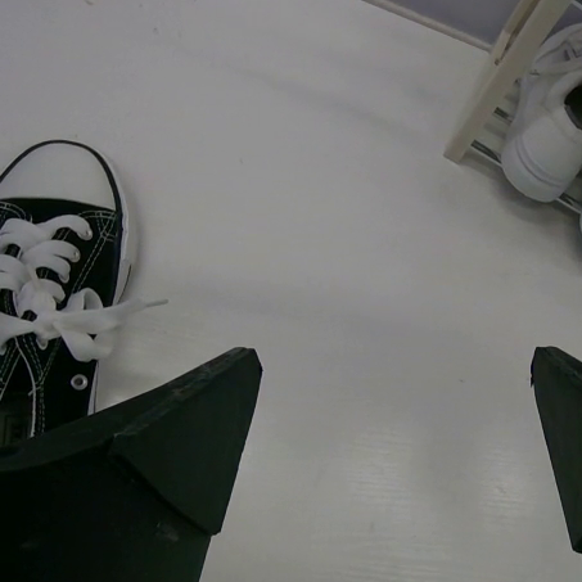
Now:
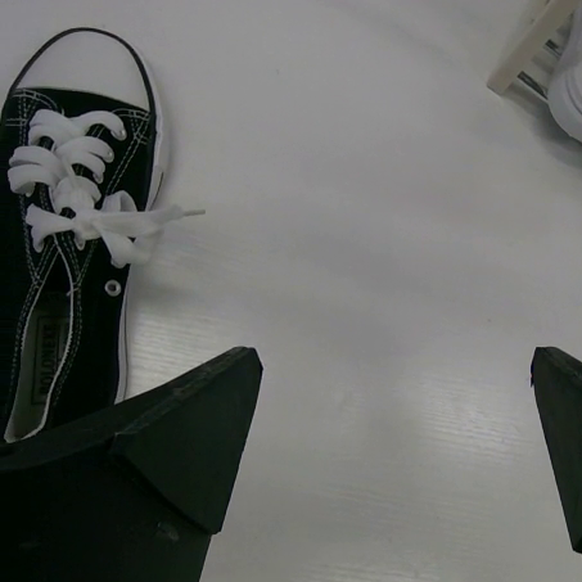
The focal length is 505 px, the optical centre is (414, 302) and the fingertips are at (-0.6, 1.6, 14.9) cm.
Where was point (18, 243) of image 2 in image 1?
out of view
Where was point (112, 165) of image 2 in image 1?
[78, 264]
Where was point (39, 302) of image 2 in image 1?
[3, 403]
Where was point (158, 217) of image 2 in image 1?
[120, 311]
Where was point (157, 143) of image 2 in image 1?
[124, 239]
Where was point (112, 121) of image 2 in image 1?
[78, 223]
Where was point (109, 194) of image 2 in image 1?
[75, 292]
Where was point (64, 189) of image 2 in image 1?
[27, 293]
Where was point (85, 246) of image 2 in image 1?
[48, 345]
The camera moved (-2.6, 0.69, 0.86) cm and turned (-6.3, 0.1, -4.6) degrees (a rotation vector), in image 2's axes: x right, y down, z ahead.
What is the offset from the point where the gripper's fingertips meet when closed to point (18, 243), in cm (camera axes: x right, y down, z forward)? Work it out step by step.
Match in image 1: out of view, so can't triangulate
Estimated depth ≈ 25.2 cm
Right of the camera ≈ -20.1 cm
Down from the camera ≈ -3.0 cm
From the fingertips = (right, down, depth) - fingertips = (-20.1, -3.0, 25.2) - (-0.6, 1.6, 14.9) = (-19.5, -4.6, 10.3) cm
Is that point where the fingertips would close? no
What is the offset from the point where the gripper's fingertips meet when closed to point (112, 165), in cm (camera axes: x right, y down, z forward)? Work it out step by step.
Match in image 1: (78, 264)
Lens distortion: small
Without the rotation = (78, 264) rotated by (6.3, -0.1, 4.6) degrees = (77, 180)
Shift in x = 77 - 112 = -35 px
Pixels from centre = 77 - 414 = -337 px
Depth = (focal length × move right - pixels from centre × move ahead) / shift = (505 × (-2.6) - (-337) × 0.86) / (-35) = (-1313 - (-289.82)) / (-35) = -1023.18 / (-35) = 29.2 cm
Right of the camera ≈ -17.8 cm
Down from the camera ≈ -8.0 cm
From the fingertips = (right, down, depth) - fingertips = (-17.8, -8.0, 29.2) - (-0.6, 1.6, 14.9) = (-17.2, -9.6, 14.3) cm
Is that point where the fingertips would close? no
